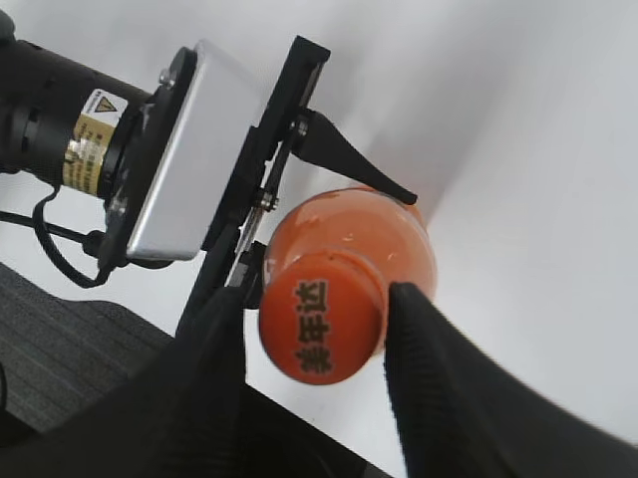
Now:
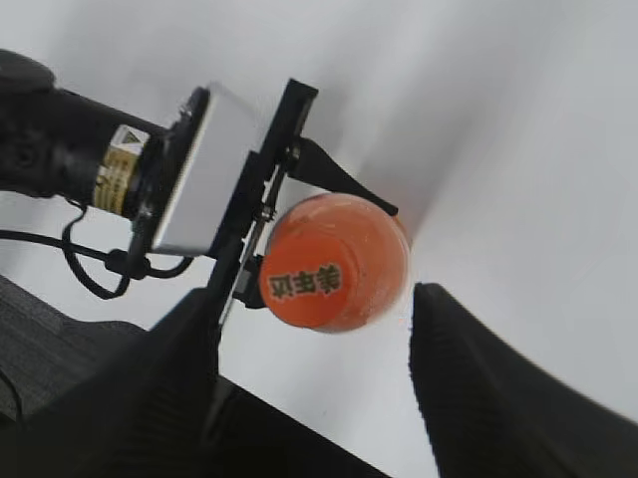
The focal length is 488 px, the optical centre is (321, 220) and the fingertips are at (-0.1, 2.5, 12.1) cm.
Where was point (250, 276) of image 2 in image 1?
[248, 269]
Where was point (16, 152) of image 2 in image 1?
out of view
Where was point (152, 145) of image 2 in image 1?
[130, 117]
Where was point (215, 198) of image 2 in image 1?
[209, 186]
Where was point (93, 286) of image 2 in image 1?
[71, 273]
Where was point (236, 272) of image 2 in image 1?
[231, 265]
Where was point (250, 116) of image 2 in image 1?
[248, 83]
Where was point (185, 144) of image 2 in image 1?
[167, 125]
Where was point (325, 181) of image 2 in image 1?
[335, 163]
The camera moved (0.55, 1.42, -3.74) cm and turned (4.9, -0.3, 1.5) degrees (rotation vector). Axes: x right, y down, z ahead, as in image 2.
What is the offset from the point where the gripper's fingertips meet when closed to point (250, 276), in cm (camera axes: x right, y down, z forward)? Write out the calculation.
Match in image 1: (248, 269)
Lens distortion: small
Without the rotation = (248, 269) rotated by (-4.9, 0.3, -1.5) degrees = (252, 313)
Shift in y = 313 - 276 = 37 px
Pixels from centre = 313 - 220 = 93 px
Depth = (focal length * move down - pixels from centre * move ahead) / shift = (488 * 1.42 - 93 * (-3.74)) / 37 = (692.96 - (-347.82)) / 37 = 1040.78 / 37 = 28.1 cm
Right of the camera = (x - centre x) * depth / focal length = (250 - 321) * 28.1 / 488 = -4.1 cm
Down from the camera = (y - centre y) * depth / focal length = (276 - 220) * 28.1 / 488 = 3.2 cm
Offset = (right, down, depth) - fingertips = (-4.1, 3.2, 28.1) - (-0.1, 2.5, 12.1) = (-4.0, 0.7, 16.0) cm
If I closed now, would that point be between the fingertips? no
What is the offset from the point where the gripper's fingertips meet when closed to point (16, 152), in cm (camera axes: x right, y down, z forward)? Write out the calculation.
Match in image 1: out of view, so can't triangulate
Depth: about 24.0 cm
Right of the camera: about -14.8 cm
Down from the camera: about -3.3 cm
Offset = (right, down, depth) - fingertips = (-14.8, -3.3, 24.0) - (-0.1, 2.5, 12.1) = (-14.7, -5.8, 11.9) cm
If I closed now, would that point be between the fingertips? no
